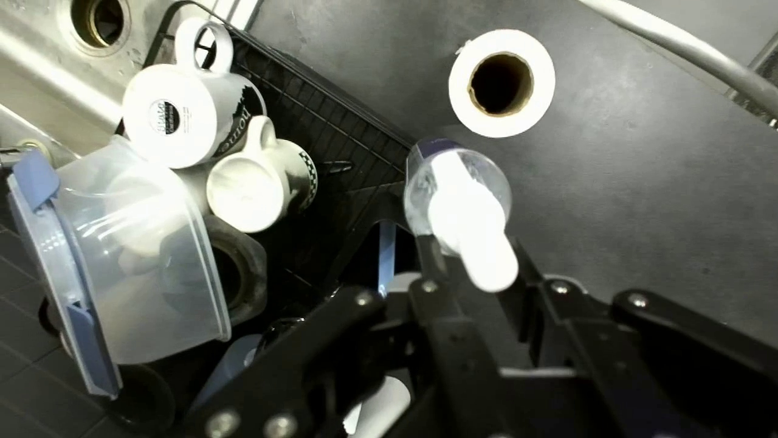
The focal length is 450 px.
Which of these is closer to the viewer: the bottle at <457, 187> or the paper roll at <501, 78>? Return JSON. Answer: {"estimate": "bottle"}
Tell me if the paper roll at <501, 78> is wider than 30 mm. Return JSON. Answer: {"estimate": true}
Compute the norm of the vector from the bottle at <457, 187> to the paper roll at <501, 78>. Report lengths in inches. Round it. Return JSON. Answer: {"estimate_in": 7}
